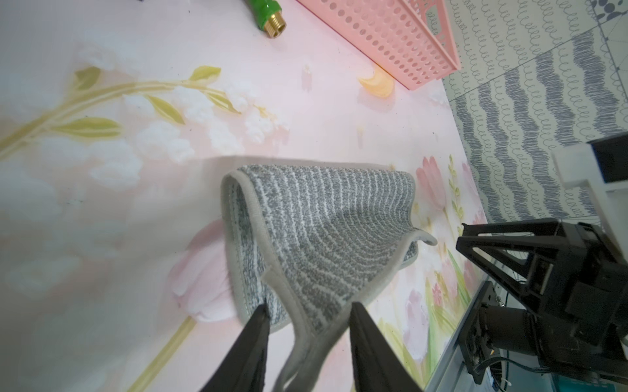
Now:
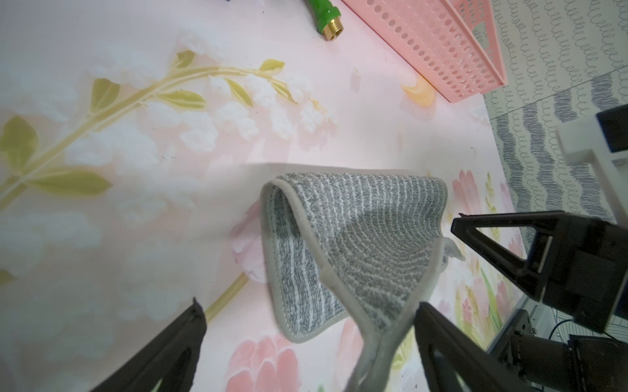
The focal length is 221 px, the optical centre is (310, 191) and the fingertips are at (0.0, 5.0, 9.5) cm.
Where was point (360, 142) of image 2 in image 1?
[318, 145]
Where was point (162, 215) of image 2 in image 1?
[74, 273]
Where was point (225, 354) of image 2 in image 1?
out of view
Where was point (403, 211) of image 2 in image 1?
[374, 203]
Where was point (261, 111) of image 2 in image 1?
[195, 129]
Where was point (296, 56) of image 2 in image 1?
[235, 59]
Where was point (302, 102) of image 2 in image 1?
[246, 111]
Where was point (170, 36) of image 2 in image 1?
[64, 51]
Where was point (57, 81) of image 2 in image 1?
out of view
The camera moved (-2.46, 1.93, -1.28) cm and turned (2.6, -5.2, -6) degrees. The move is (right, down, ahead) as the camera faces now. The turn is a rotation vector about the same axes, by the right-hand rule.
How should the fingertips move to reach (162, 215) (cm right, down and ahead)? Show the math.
Same point in image 1: (74, 273)
Lens distortion: small
Without the rotation = (74, 273) rotated by (-2.6, 5.2, 6) degrees = (103, 254)
Shift in x = 103 - 162 = -59 px
Pixels from centre = 103 - 310 = -207 px
Depth = (focal length × move right - pixels from centre × move ahead) / shift = (221 × (-2.46) - (-207) × (-1.28)) / (-59) = (-543.66 - 264.96) / (-59) = -808.62 / (-59) = 13.7 cm
Right of the camera = (x - centre x) × depth / focal length = (162 - 310) × 13.7 / 221 = -9.2 cm
Down from the camera = (y - centre y) × depth / focal length = (215 - 191) × 13.7 / 221 = 1.5 cm
Offset = (right, down, depth) - fingertips = (-9.2, 1.5, 13.7) - (0.0, 5.0, 9.5) = (-9.2, -3.5, 4.2) cm
If I closed now, would that point be between the fingertips? no
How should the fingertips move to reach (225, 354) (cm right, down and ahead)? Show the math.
Same point in image 1: out of view, so can't triangulate
Depth by eye ≈ 14.3 cm
Right of the camera ≈ -5.5 cm
Down from the camera ≈ 10.0 cm
Offset = (right, down, depth) - fingertips = (-5.5, 10.0, 14.3) - (0.0, 5.0, 9.5) = (-5.5, 5.0, 4.8) cm
If I closed now, would that point be between the fingertips? no
